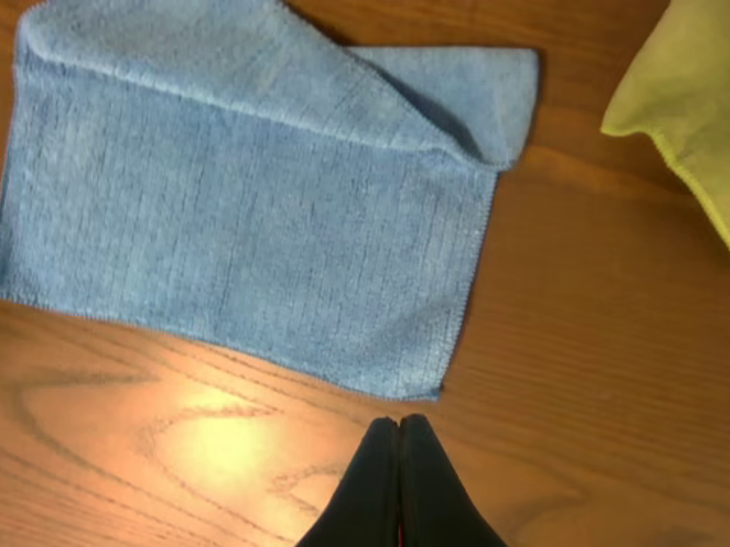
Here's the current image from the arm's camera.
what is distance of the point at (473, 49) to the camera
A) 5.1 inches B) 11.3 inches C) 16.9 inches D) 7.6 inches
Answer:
B) 11.3 inches
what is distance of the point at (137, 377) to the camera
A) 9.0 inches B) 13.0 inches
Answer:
B) 13.0 inches
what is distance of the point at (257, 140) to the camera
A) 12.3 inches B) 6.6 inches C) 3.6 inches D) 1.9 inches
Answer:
A) 12.3 inches
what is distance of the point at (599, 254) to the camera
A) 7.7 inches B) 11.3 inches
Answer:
B) 11.3 inches
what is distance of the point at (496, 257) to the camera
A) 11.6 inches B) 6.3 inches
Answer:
A) 11.6 inches
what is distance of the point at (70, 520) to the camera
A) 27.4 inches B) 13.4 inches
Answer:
B) 13.4 inches
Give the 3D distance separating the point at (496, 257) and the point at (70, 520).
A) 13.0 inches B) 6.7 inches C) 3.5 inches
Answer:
A) 13.0 inches
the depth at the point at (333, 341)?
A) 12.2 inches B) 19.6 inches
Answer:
A) 12.2 inches
